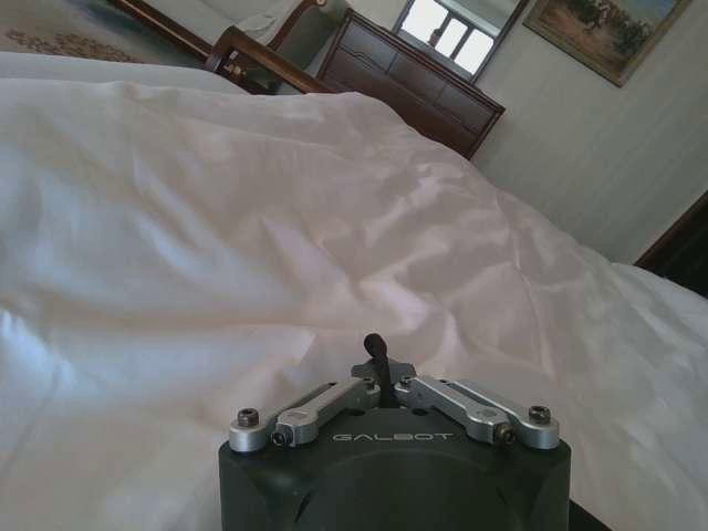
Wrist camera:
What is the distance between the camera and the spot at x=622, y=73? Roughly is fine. I'd say 10 feet.
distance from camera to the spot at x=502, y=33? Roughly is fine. Its depth is about 10 feet.
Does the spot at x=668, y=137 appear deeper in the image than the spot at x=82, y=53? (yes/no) Yes
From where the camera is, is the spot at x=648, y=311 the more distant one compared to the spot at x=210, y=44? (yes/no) No
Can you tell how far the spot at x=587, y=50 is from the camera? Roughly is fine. The spot at x=587, y=50 sits about 10 feet away.
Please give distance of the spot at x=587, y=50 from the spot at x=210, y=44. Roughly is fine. About 8 feet, straight-line.
